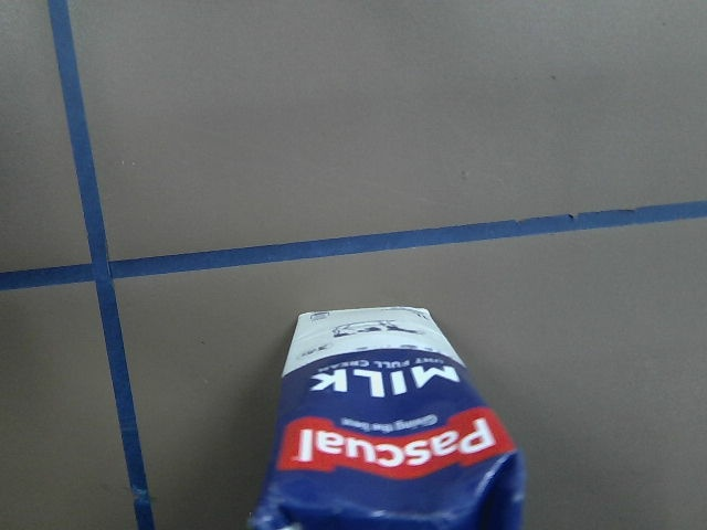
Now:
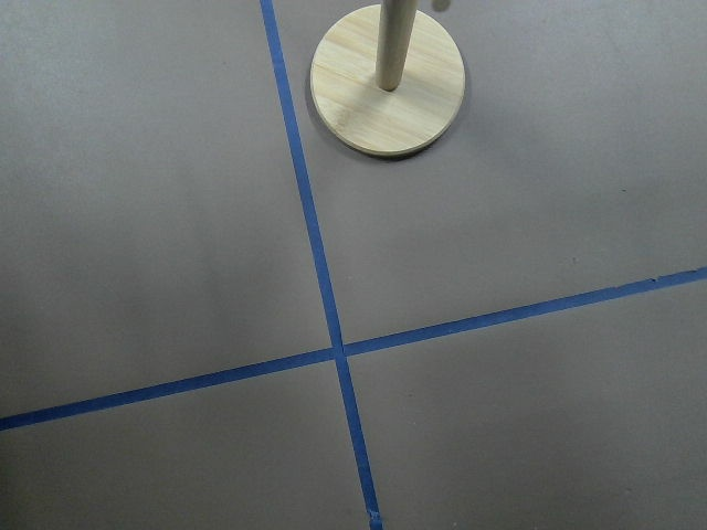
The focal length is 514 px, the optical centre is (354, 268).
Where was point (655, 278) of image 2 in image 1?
[574, 215]
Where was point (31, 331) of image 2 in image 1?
out of view
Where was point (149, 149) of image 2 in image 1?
out of view
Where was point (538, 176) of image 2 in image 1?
[428, 37]
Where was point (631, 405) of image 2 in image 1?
[508, 385]
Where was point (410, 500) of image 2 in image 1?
[191, 479]
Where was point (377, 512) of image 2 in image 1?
[144, 491]
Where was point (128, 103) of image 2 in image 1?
out of view
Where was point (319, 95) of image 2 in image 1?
out of view
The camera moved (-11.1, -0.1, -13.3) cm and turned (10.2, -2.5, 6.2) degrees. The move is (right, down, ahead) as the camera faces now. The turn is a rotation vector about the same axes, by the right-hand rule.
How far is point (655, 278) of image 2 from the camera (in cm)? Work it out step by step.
Same point in image 1: (574, 215)
Lens distortion: small
Corrected for the turn = (574, 215) rotated by (-10.2, 2.5, -6.2) degrees = (597, 281)
Disparity in x = 597 - 655 = -58 px
Pixels from centre = 597 - 354 = 243 px
Depth = (focal length × move right - pixels from centre × move ahead) / disparity = (514 × (-11.1) - 243 × (-13.3)) / (-58) = (-5705.4 - (-3231.9)) / (-58) = -2473.5 / (-58) = 42.6 cm
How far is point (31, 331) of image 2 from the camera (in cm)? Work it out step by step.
Same point in image 1: out of view, so can't triangulate
Depth ≈ 41.5 cm
